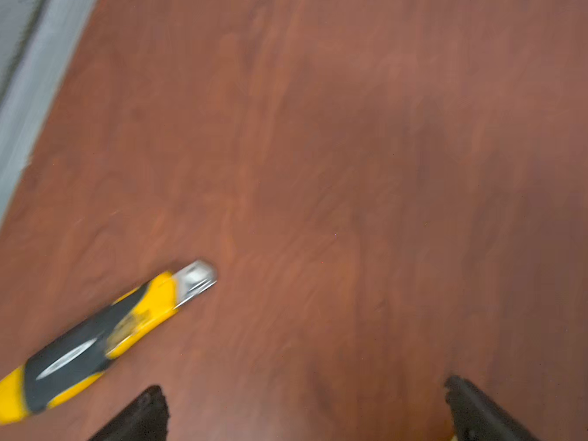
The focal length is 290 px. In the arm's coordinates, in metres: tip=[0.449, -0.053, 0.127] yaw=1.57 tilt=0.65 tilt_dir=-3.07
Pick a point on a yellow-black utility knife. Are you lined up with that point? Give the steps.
Yellow-black utility knife: pixel (75, 360)
Going straight down, the gripper lands at: (320, 333)
Offset right in the image ≈ -0.161 m
Offset up in the image ≈ -0.014 m
Image right, in the arm's axes = (cos(yaw), sin(yaw)) = (cos(1.57), sin(1.57)) = (0.001, 1.000)
Image up, in the arm's axes = (-sin(yaw), cos(yaw)) = (-1.000, 0.001)
Move = offset right * image right + offset up * image up = -0.161 * (0.001, 1.000) + (-0.014) * (-1.000, 0.001) = (0.014, -0.161) m
Target = tip + move = (0.449, -0.053) + (0.014, -0.161) = (0.463, -0.214) m
Length of the move = sqrt(0.014^2 + (-0.161)^2) = 0.162 m
Lined up (within 0.02 m)? 0.162 >= 0.02, so no
